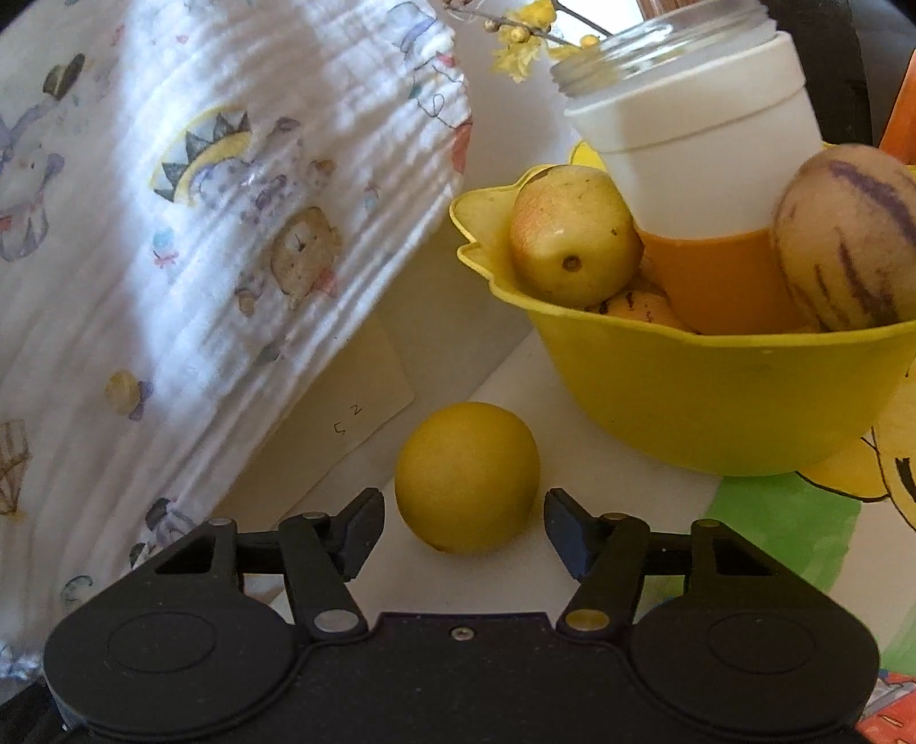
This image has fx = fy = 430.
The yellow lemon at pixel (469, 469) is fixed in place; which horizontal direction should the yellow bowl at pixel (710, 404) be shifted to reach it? Left.
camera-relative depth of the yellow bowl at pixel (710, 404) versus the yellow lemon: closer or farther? Closer.
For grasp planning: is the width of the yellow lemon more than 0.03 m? Yes.
